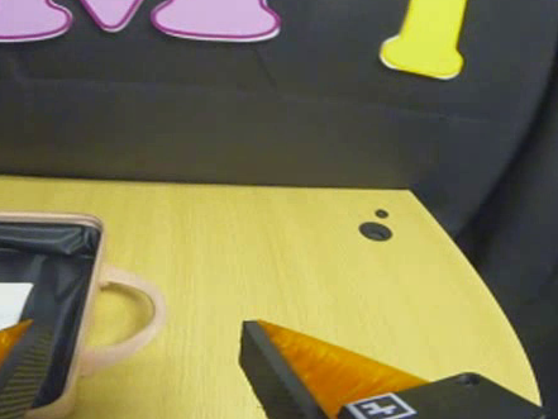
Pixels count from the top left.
Find the distance between pixel column 308, row 344 and the white tube at column 0, row 308. Use m. A rough figure will do. 0.35m
Find the distance between pixel column 49, row 262 and pixel column 17, row 393. Use m. A rough figure will do. 0.36m
Find the distance between pixel column 341, row 152 and pixel column 319, row 308. Use m. A rough figure will do. 0.30m
Find the distance between pixel column 60, row 406 and pixel column 165, row 42. Use m. A rough figure will do. 0.47m
Depth reading at the white tube at column 0, row 308 in m? A rough figure will do. 0.31m
